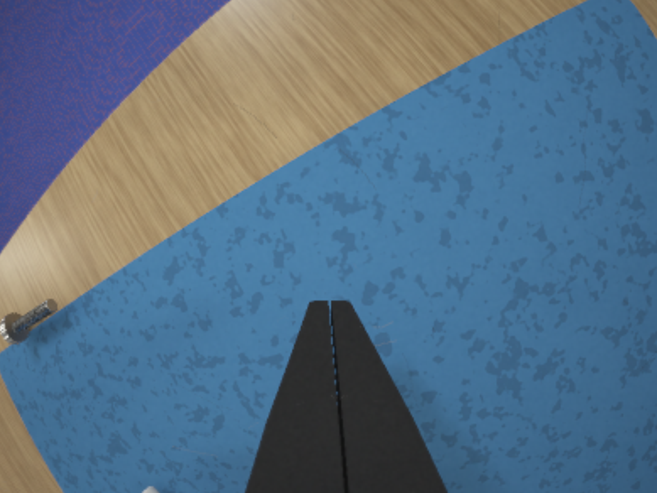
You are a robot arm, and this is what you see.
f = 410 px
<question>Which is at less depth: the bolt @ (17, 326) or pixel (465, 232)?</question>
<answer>pixel (465, 232)</answer>
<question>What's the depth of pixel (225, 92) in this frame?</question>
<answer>about 16.9 centimeters</answer>
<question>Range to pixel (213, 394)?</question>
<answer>about 18.0 centimeters</answer>
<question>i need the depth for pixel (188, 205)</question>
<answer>about 17.7 centimeters</answer>
